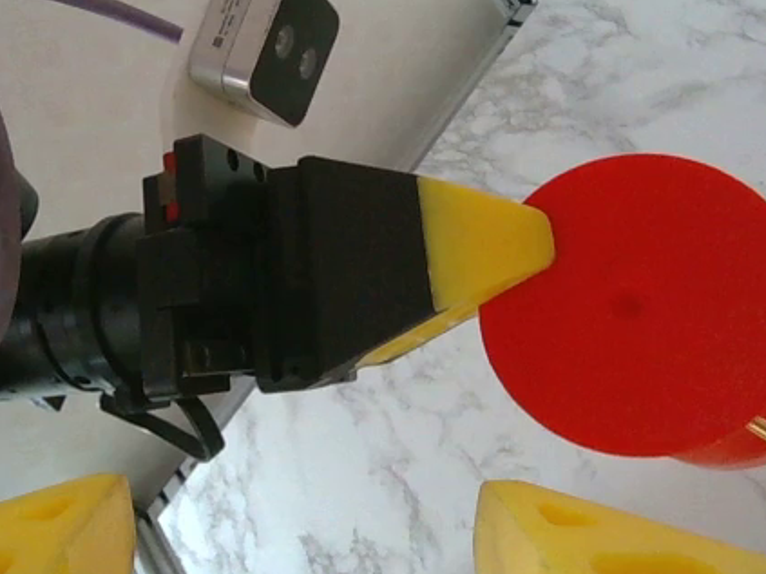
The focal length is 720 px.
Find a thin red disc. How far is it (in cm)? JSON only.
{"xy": [660, 332], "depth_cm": 16.7}
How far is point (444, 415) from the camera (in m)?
0.574
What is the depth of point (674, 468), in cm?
44.8
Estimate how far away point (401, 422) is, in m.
0.597
